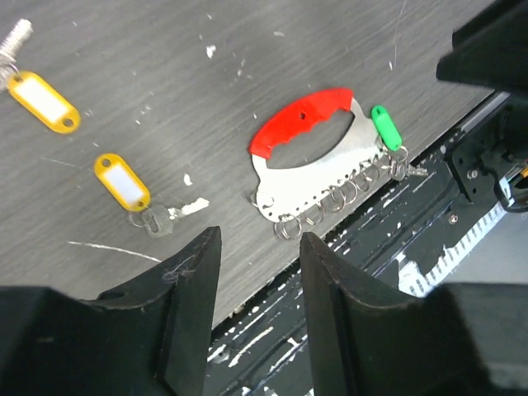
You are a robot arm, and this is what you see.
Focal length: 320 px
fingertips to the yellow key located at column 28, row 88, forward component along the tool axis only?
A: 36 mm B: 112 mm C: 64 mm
B
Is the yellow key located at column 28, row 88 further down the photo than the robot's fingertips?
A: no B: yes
A
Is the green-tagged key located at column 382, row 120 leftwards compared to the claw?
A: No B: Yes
A
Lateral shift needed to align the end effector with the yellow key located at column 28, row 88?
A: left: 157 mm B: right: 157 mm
A
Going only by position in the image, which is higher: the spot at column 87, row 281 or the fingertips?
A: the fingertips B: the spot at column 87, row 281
A
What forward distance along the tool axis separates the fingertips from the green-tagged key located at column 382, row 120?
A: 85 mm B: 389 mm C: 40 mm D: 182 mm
D
